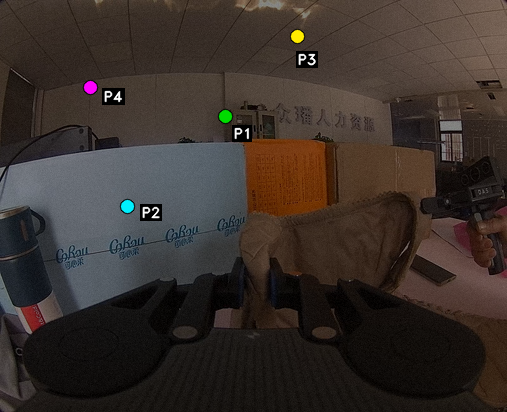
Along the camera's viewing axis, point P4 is 3.2 metres out.
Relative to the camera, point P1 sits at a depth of 4.1 metres.
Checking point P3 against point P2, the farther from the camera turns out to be point P3.
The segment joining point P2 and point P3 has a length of 3.3 metres.
